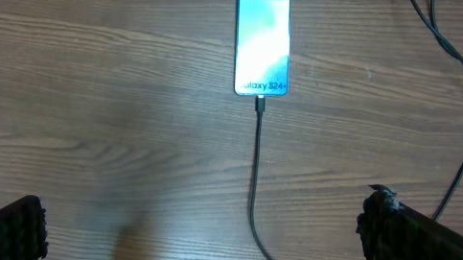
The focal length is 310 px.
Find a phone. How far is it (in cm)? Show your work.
Location: (263, 10)
Opposite edges: (236, 38), (289, 40)
Span in the image = sqrt((289 - 236)^2 + (40 - 38)^2) = 53 px
Actual span ≈ 7.6 cm
Distance from the camera = focal length * actual span / span in the image = 310 * 7.6 / 53 = 44.5 cm
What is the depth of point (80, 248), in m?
0.43
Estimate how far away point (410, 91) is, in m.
0.46
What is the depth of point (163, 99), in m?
0.44
